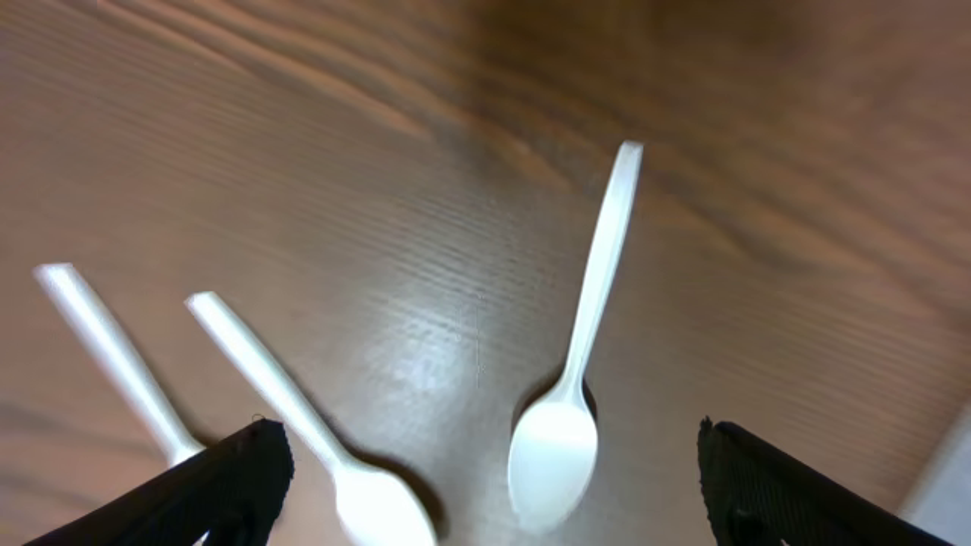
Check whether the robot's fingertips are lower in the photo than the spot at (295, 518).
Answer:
no
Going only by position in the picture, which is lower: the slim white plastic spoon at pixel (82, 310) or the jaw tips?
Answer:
the jaw tips
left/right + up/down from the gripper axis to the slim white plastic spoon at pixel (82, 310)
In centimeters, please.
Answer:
left 18.7 / down 4.2
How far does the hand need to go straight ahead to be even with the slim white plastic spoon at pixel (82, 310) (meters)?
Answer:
0.123
